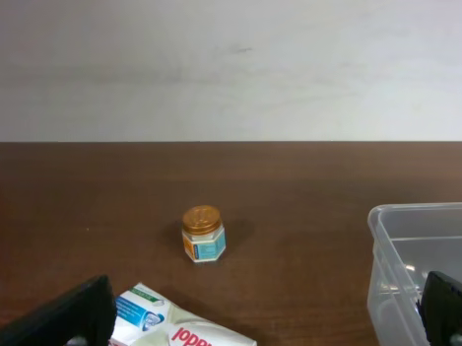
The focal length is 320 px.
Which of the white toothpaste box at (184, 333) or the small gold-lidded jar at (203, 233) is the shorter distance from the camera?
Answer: Should be the white toothpaste box.
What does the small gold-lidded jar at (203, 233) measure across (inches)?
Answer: It's about 1.7 in across.
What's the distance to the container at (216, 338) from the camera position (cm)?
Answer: The camera is 23.5 cm from the container at (216, 338).
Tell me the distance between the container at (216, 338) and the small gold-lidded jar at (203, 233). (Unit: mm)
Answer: About 112 mm, straight-line.
